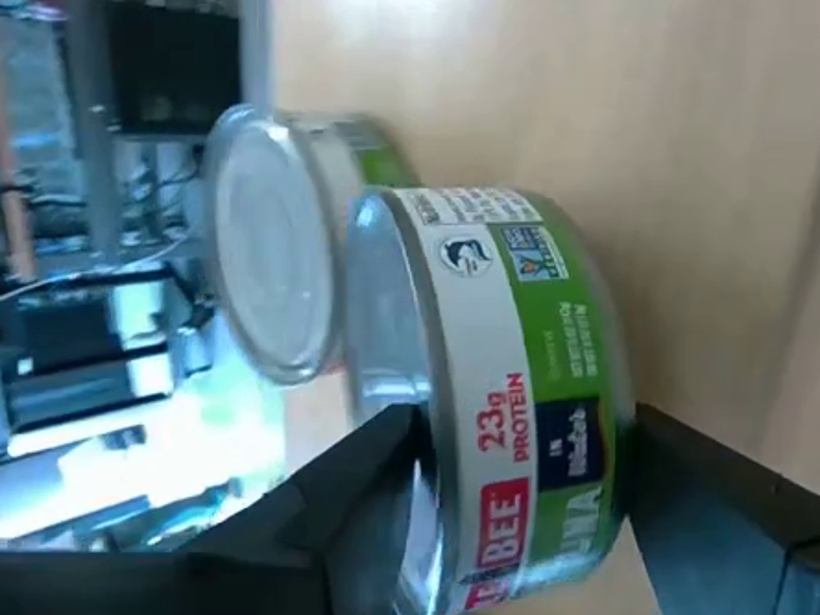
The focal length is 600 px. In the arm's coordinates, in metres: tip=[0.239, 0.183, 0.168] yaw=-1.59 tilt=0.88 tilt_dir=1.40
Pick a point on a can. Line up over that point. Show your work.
Can: pixel (484, 340)
Where the gripper would land: (641, 390)
Error right in the image ~ 0.007 m (as if seen from straight overhead; perspective puts the point's pixel left of the landing spot)
Error up in the image ~ 0.021 m
Image right, in the arm's axes = (cos(yaw), sin(yaw)) = (cos(-1.59), sin(-1.59)) = (-0.019, -1.000)
Image up, in the arm's axes = (-sin(yaw), cos(yaw)) = (1.000, -0.019)
Move = error right * image right + error up * image up = 0.007 * (-0.019, -1.000) + 0.021 * (1.000, -0.019) = (0.021, -0.007) m
New position = tip + move = (0.239, 0.183) + (0.021, -0.007) = (0.260, 0.176) m
Distance to move = sqrt(0.021**2 + (-0.007)**2) = 0.022 m
Lined up before the move (within 0.02 m)? 0.022 >= 0.02, so no
